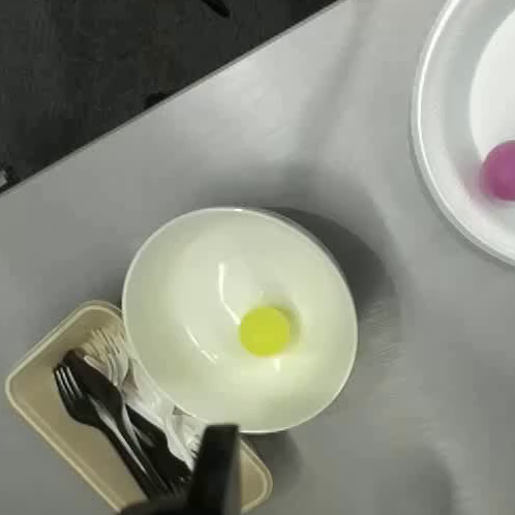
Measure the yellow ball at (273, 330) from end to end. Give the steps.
Real span ≈ 4.1 cm
Edge pixels: (239, 330), (292, 330)
Span in the image = 292 - 239 = 53 px
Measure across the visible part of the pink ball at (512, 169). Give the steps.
Real span ≈ 3.9 cm
Edge pixels: (512, 141), (512, 201)
Span in the image = 201 - 141 = 60 px
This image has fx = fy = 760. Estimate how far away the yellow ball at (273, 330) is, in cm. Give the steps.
Depth = focal length * real span / span in the image = 760 * 4.1 / 53 = 58.8 cm
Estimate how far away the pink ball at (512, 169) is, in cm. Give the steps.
Depth = focal length * real span / span in the image = 760 * 3.9 / 60 = 49.4 cm
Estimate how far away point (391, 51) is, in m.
0.513
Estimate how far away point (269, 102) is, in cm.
54.8
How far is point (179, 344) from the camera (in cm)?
60.4
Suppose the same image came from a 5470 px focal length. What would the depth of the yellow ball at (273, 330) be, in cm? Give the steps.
Depth = focal length * real span / span in the image = 5470 * 4.1 / 53 = 423.2 cm
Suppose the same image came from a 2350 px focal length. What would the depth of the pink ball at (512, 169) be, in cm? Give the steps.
Depth = focal length * real span / span in the image = 2350 * 3.9 / 60 = 152.8 cm
